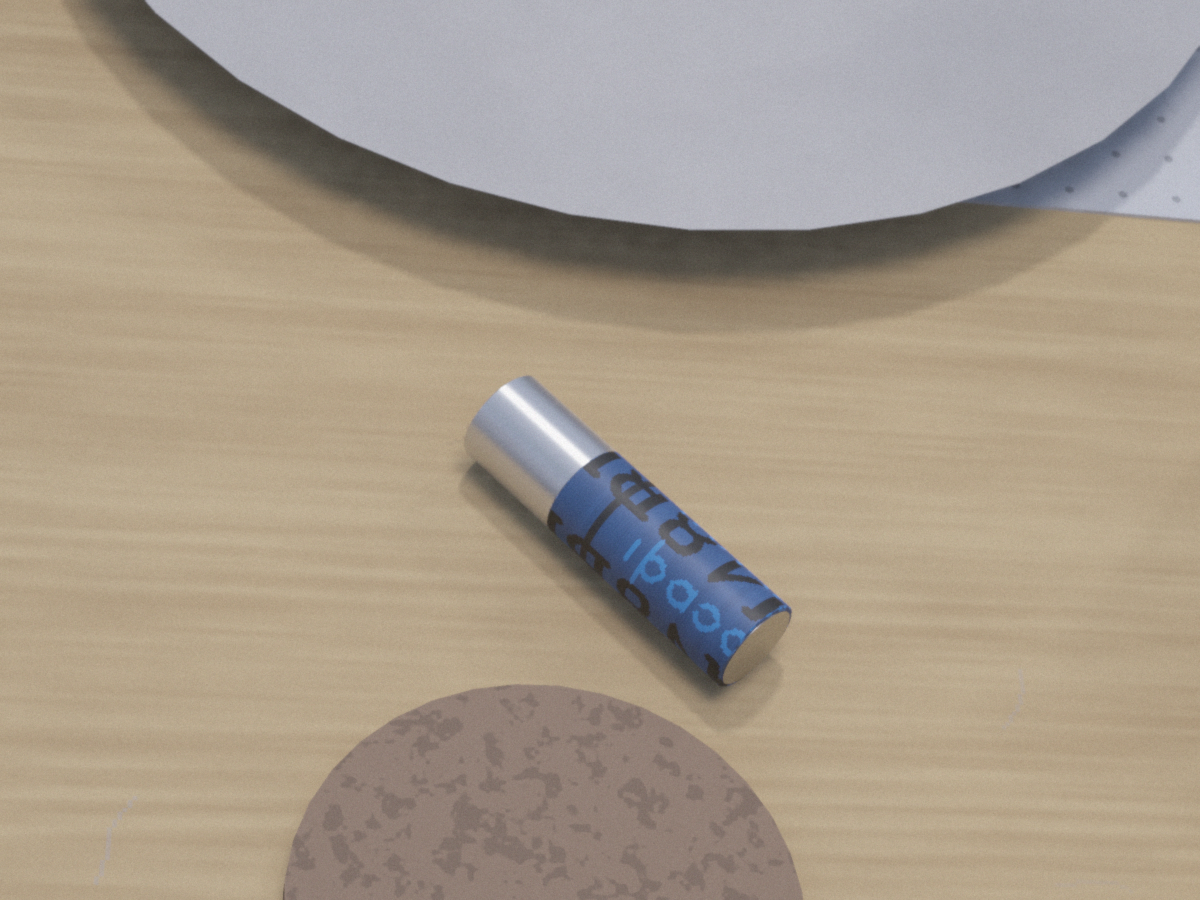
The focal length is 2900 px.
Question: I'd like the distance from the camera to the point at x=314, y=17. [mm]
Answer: Looks like 573 millimeters.

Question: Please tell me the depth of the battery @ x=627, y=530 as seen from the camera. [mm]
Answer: Approximately 502 millimeters.

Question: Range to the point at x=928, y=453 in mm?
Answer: The point at x=928, y=453 sits about 545 millimeters away.

